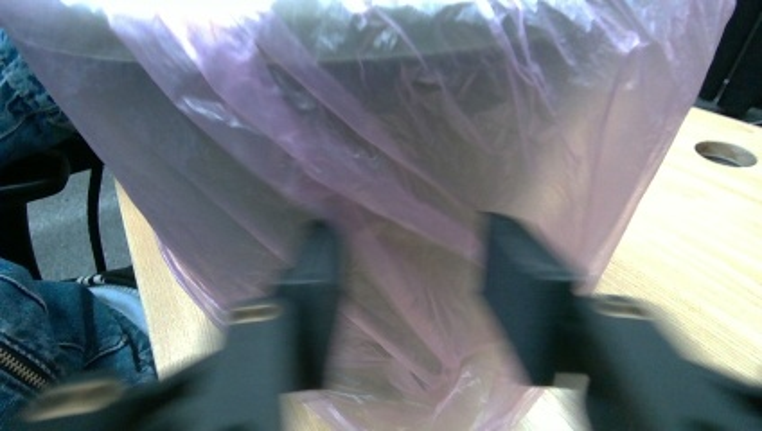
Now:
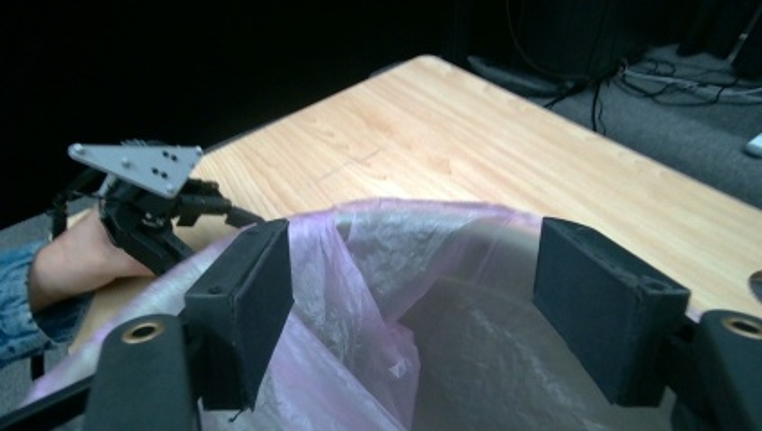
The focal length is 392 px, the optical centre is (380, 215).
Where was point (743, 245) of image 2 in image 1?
[693, 128]
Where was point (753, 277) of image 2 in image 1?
[699, 144]
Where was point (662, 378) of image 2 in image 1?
on the gripper
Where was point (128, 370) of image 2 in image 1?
on the gripper
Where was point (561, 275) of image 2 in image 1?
on the gripper
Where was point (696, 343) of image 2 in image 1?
on the gripper
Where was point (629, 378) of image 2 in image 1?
on the gripper
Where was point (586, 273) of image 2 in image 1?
on the gripper
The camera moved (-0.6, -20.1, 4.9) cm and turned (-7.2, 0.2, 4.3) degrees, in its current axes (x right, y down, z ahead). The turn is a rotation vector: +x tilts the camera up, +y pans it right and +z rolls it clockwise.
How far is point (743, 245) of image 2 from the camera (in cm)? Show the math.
In image 1: (693, 128)
Lens distortion: small
Without the rotation = (693, 128) rotated by (7.2, -0.2, -4.3) degrees = (694, 50)
Parallax in y = 50 - 245 = -195 px
Pixels from centre = 50 - 215 = -165 px
Depth = (focal length · move down - pixels from centre · move ahead) / parallax = (392 · (-20.1) - (-165) · 4.9) / (-195) = (-7879.2 - (-808.5)) / (-195) = -7070.7 / (-195) = 36.3 cm
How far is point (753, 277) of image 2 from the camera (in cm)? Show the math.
In image 1: (699, 144)
Lens distortion: small
Without the rotation = (699, 144) rotated by (7.2, -0.2, -4.3) degrees = (700, 67)
Parallax in y = 67 - 277 = -210 px
Pixels from centre = 67 - 215 = -148 px
Depth = (focal length · move down - pixels from centre · move ahead) / parallax = (392 · (-20.1) - (-148) · 4.9) / (-210) = (-7879.2 - (-725.2)) / (-210) = -7154 / (-210) = 34.1 cm
